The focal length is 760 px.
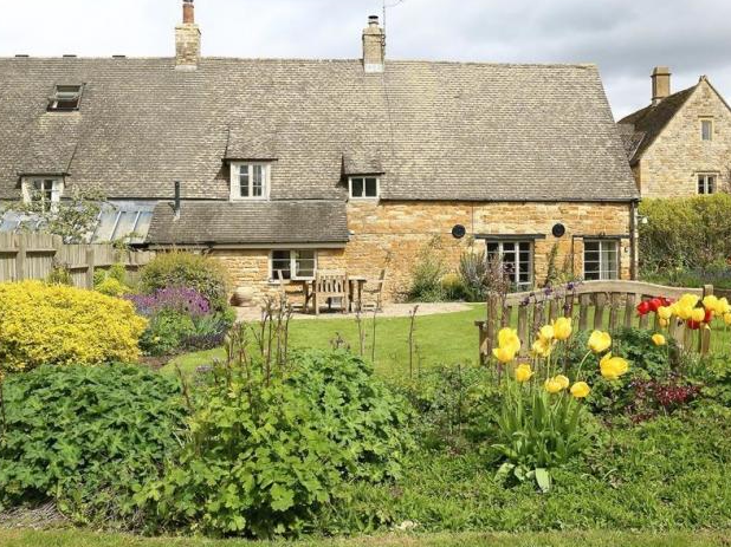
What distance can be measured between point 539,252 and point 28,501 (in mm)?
21349

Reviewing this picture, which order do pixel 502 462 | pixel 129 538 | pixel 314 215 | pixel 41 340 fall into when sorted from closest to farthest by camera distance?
pixel 129 538
pixel 502 462
pixel 41 340
pixel 314 215

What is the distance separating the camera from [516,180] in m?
25.3

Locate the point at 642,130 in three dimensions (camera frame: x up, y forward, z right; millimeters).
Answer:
(6983, 36538, 13533)

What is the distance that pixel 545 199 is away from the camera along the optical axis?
24962 millimetres

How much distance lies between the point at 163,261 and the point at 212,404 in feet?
44.7

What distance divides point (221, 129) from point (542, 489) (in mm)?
22789

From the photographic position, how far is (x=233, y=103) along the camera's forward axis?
26873 mm

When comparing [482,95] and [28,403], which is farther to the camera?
[482,95]

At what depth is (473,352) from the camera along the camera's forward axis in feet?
41.1

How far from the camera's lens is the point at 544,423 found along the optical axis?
575 cm

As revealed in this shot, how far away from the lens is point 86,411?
5753mm

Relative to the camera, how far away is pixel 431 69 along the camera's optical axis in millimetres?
28236

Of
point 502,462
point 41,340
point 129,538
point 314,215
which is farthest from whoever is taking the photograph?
point 314,215

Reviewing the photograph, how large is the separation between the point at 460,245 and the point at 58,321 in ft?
52.1

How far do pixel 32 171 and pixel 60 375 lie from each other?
2036cm

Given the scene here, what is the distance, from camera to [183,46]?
2802 centimetres

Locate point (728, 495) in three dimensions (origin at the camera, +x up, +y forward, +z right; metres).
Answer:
(-1.54, 5.23, 2.52)

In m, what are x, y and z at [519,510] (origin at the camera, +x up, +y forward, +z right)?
(-1.61, 5.13, 1.05)

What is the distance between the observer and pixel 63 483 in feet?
17.8

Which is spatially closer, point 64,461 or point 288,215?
point 64,461

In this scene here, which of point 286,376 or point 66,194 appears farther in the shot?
point 66,194

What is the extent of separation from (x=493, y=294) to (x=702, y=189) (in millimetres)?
29070
